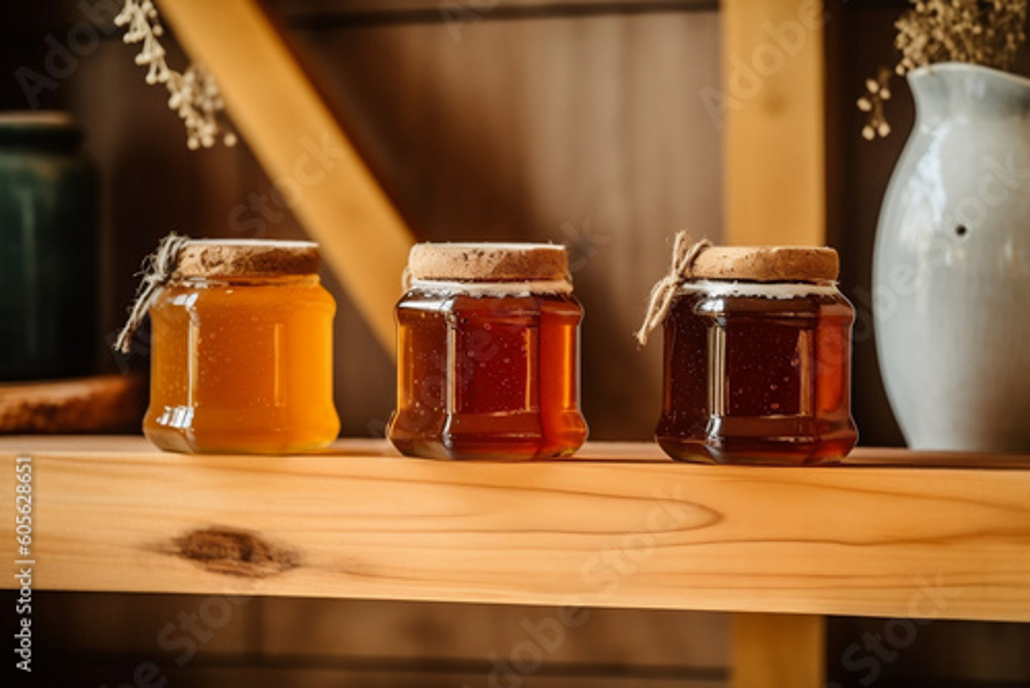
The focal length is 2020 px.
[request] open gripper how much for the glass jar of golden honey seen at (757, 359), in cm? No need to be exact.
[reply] Approximately 7 cm.
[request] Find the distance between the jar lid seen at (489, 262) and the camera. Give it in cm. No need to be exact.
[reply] The jar lid seen at (489, 262) sits about 83 cm away.
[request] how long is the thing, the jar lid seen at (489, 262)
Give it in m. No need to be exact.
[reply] About 0.07 m, I think.
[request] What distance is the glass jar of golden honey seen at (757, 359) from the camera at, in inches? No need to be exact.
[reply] Maybe 32 in.
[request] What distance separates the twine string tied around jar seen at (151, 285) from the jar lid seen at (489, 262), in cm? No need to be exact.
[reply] Roughly 16 cm.
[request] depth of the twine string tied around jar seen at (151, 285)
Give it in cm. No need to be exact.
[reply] About 89 cm from the camera.
